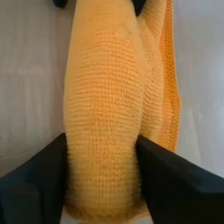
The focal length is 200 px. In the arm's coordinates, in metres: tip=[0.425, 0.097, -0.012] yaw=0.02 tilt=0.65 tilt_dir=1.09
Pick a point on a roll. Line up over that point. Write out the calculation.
Roll: pixel (167, 93)
Where the gripper would land: (104, 147)
Error right in the picture ~ 0.044 m
Error up in the picture ~ 0.034 m
Picture right, in the arm's axes = (cos(yaw), sin(yaw)) = (cos(0.02), sin(0.02)) = (1.000, 0.020)
Picture up, in the arm's axes = (-sin(yaw), cos(yaw)) = (-0.020, 1.000)
Move = error right * picture right + error up * picture up = 0.044 * (1.000, 0.020) + 0.034 * (-0.020, 1.000) = (0.043, 0.035) m
New position = tip + move = (0.425, 0.097) + (0.043, 0.035) = (0.468, 0.132) m
Length of the move = sqrt(0.043**2 + 0.035**2) = 0.055 m
Lined up before moving (within 0.02 m)? 0.055 >= 0.02, so no
